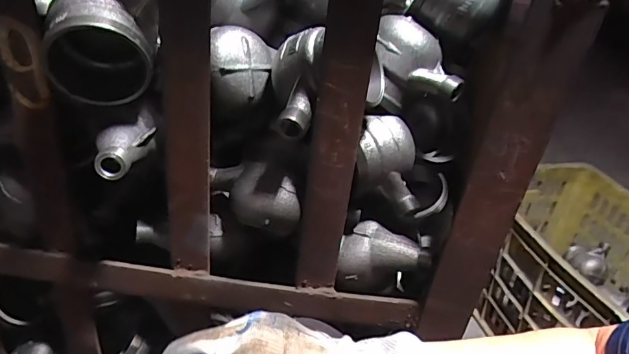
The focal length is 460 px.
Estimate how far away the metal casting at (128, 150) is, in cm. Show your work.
Edge pixels: (93, 163), (155, 131)
Real size ≈ 6.0 cm
Size in the image = sqrt((155 - 93)^2 + (163 - 131)^2) = 70 px
Depth = focal length * real size / size in the image = 460 * 6.0 / 70 = 39.4 cm
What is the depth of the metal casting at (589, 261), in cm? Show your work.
Edge pixels: (563, 256), (606, 256)
Real size ≈ 10.6 cm
Size in the image = 606 - 563 = 43 px
Depth = focal length * real size / size in the image = 460 * 10.6 / 43 = 113.4 cm
